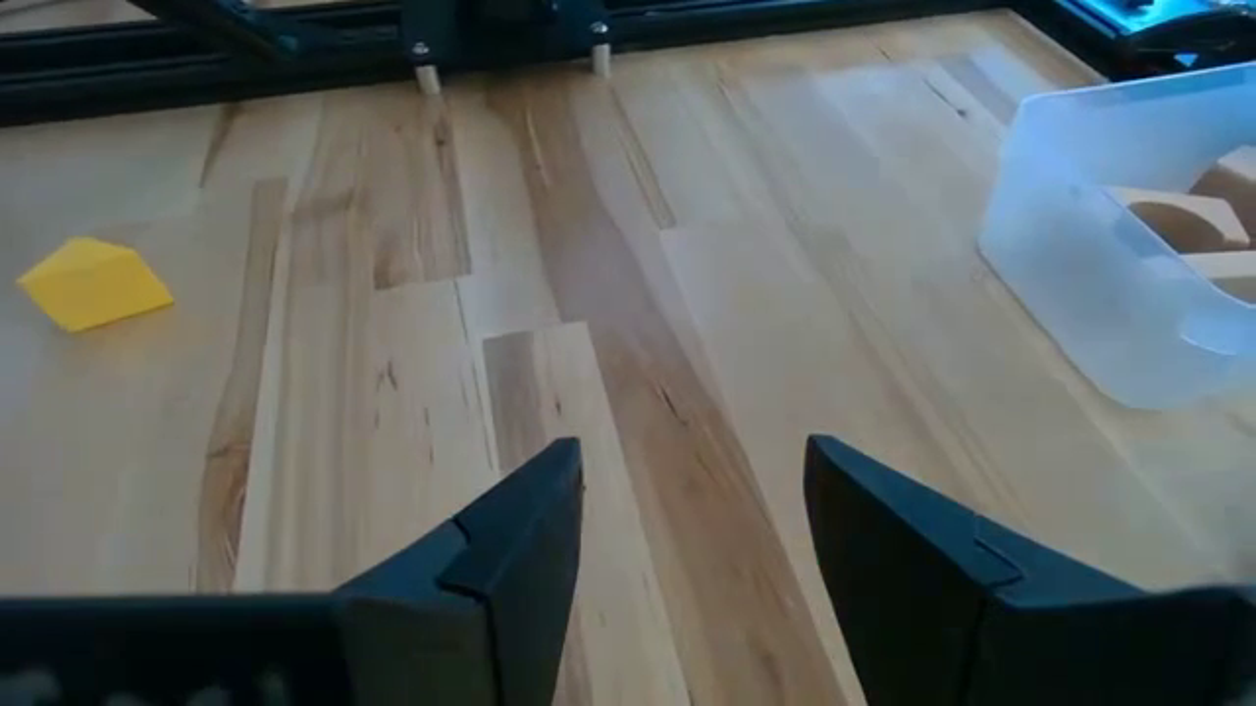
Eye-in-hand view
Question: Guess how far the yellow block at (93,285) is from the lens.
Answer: around 254 mm

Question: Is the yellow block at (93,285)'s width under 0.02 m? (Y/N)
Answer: N

